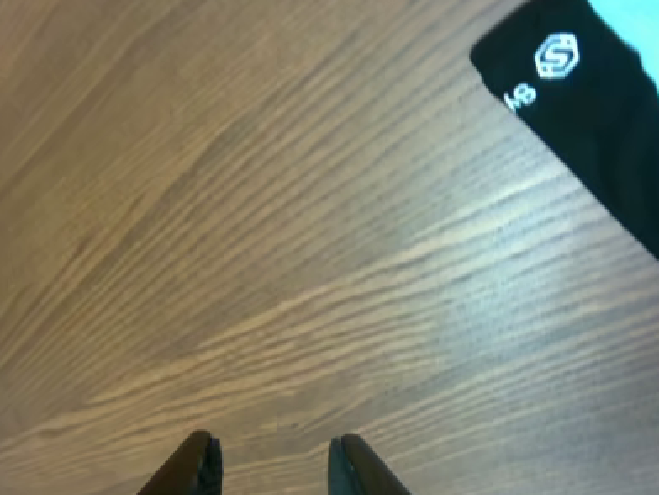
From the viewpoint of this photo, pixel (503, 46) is 0.27 m away.
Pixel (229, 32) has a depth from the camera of 0.35 m.
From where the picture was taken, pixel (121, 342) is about 0.41 m away.
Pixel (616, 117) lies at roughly 0.25 m from the camera.
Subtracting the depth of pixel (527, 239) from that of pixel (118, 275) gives 0.13 m.
